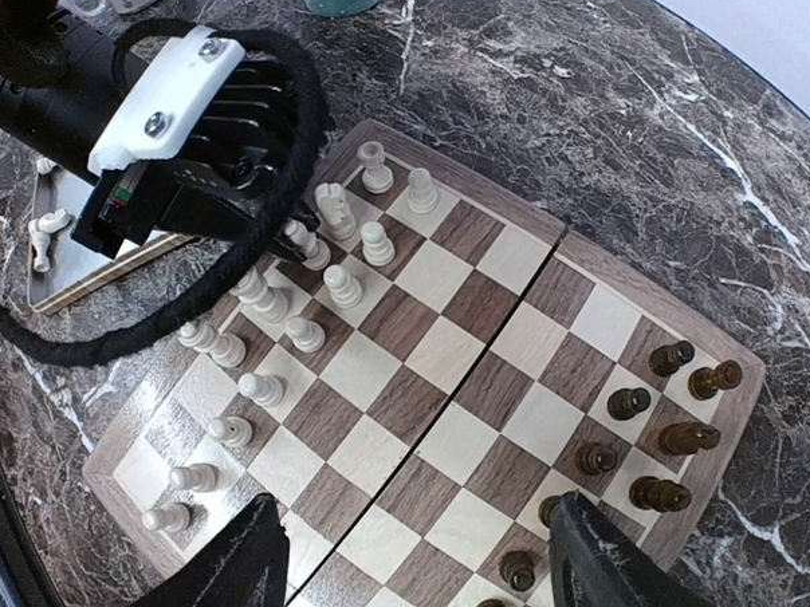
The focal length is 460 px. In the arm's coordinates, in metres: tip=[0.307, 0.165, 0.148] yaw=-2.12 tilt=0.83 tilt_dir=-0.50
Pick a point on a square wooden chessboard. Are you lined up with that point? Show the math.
Square wooden chessboard: at (416, 445)
Spot straight below the gripper: (431, 490)
Error right in the image ~ -0.008 m
Error up in the image ~ 0.022 m
Image right, in the arm's axes = (cos(yaw), sin(yaw)) = (cos(-2.12), sin(-2.12)) = (-0.522, -0.853)
Image up, in the arm's axes = (-sin(yaw), cos(yaw)) = (0.853, -0.522)
Move = error right * image right + error up * image up = -0.008 * (-0.522, -0.853) + 0.022 * (0.853, -0.522) = (0.023, -0.005) m
Target = tip + move = (0.307, 0.165) + (0.023, -0.005) = (0.330, 0.160) m
Length of the move = sqrt(0.023**2 + (-0.005)**2) = 0.024 m
Lined up (within 0.02 m)? 0.024 >= 0.02, so no
